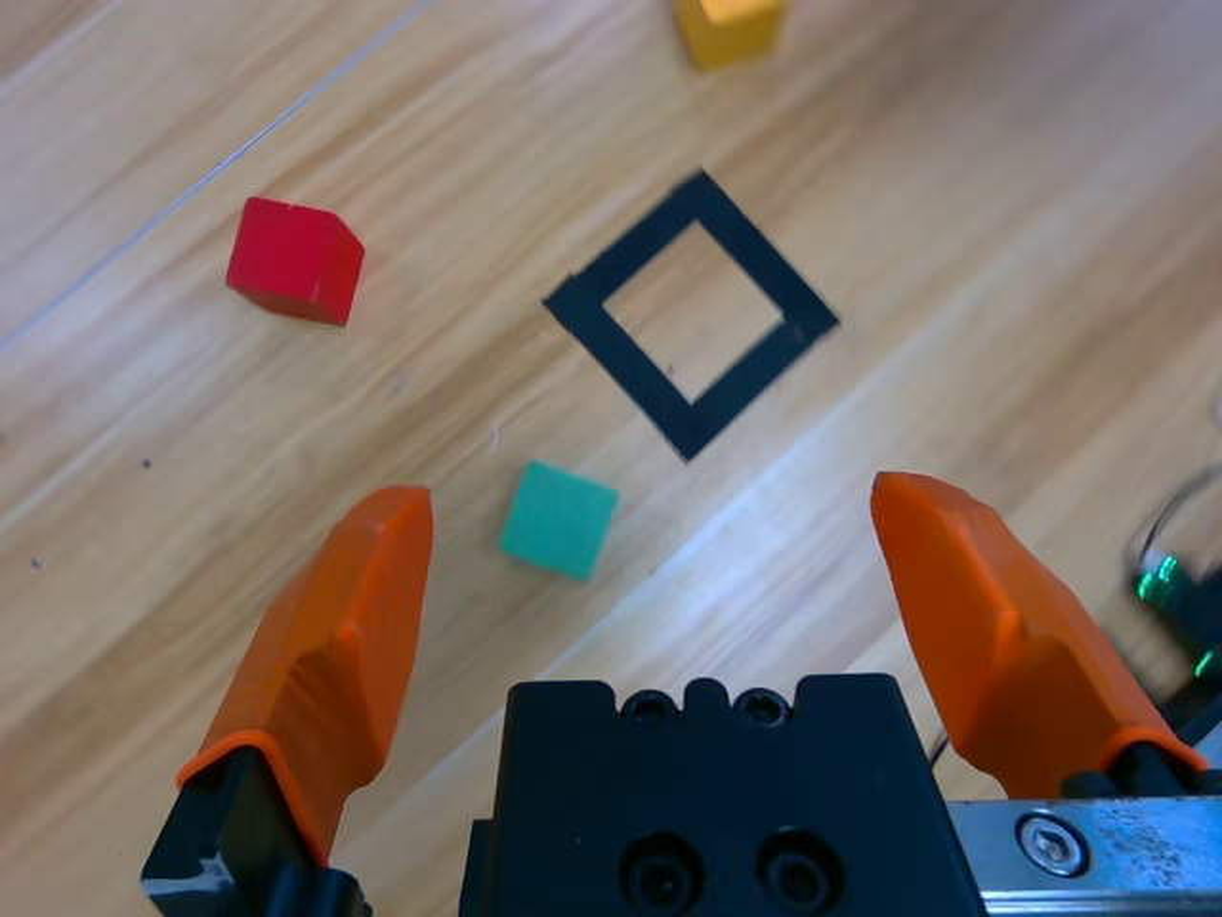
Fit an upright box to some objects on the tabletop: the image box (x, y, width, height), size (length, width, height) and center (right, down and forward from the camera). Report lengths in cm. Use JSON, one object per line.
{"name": "red cube", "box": [225, 197, 140, 130], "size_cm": [4.5, 4.4, 4.1], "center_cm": [-13.8, -8.4, 33.7]}

